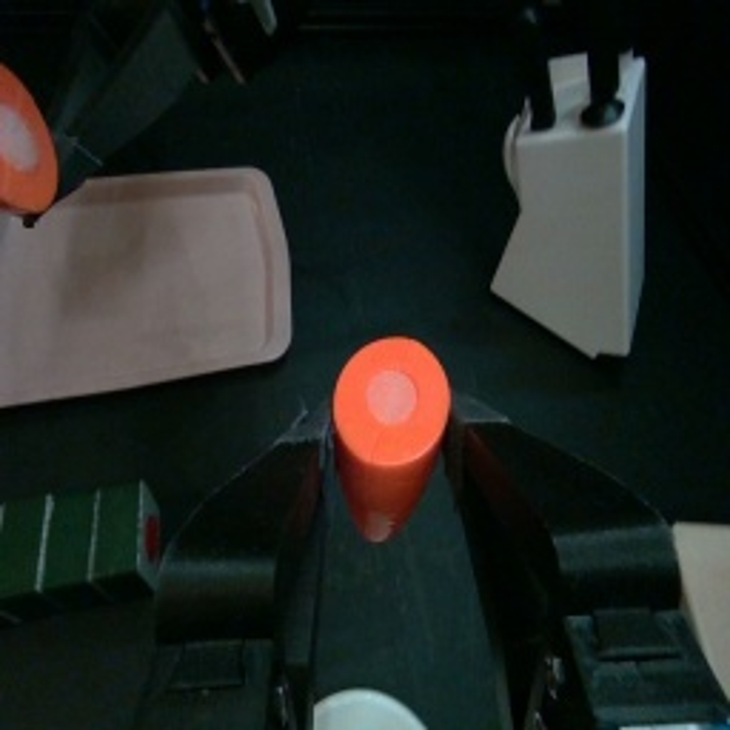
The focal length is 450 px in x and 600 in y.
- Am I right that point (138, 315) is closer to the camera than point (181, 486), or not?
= No.
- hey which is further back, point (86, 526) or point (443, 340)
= point (443, 340)
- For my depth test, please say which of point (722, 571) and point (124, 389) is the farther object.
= point (124, 389)
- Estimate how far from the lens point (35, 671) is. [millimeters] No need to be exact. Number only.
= 221
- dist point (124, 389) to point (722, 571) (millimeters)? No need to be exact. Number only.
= 345
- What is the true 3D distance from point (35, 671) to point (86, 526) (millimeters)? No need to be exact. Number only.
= 63
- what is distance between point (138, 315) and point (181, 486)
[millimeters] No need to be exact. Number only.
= 108
